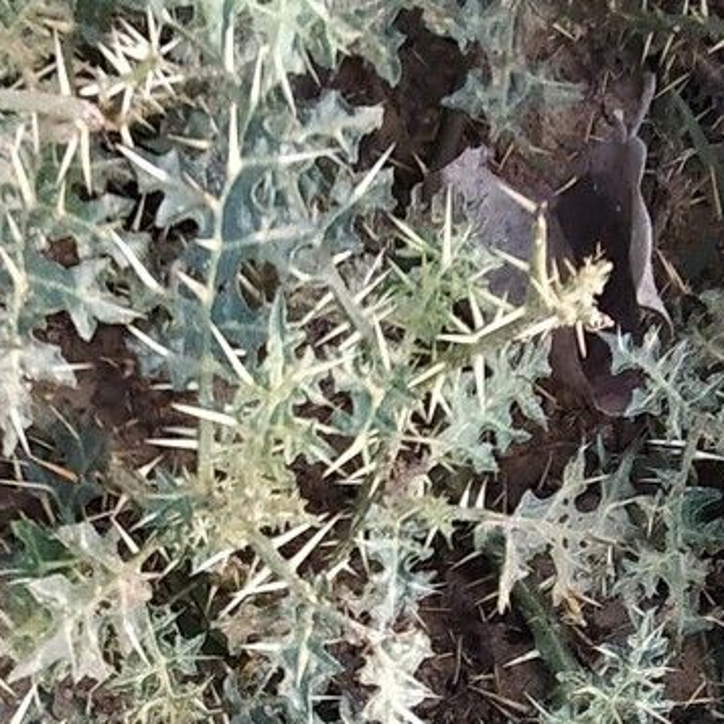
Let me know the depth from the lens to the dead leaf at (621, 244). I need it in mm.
526mm
